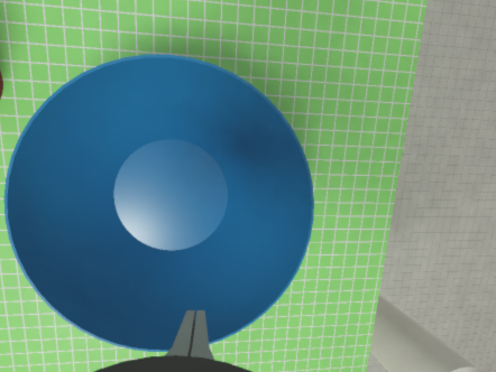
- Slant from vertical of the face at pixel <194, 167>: 90 deg
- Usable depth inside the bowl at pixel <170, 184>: 9 centimeters
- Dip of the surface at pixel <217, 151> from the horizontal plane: 54 deg
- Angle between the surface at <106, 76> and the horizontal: 76 deg
